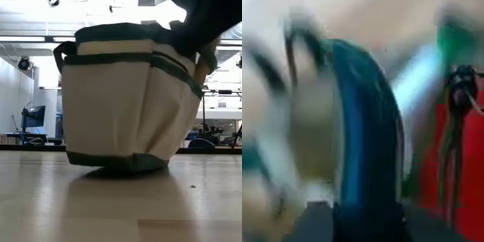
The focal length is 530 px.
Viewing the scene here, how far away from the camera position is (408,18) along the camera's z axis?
59.7 centimetres

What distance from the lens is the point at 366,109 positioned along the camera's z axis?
0.095m

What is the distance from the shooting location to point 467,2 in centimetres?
61.8

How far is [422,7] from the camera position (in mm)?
611

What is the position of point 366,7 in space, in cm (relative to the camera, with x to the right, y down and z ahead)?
(0.2, -12.9, 60.9)

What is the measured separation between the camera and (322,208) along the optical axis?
99 mm

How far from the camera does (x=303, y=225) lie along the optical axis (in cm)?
9.0

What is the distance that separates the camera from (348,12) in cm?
60.1

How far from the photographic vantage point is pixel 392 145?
0.311 feet

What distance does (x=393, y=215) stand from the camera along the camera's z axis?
0.309 ft
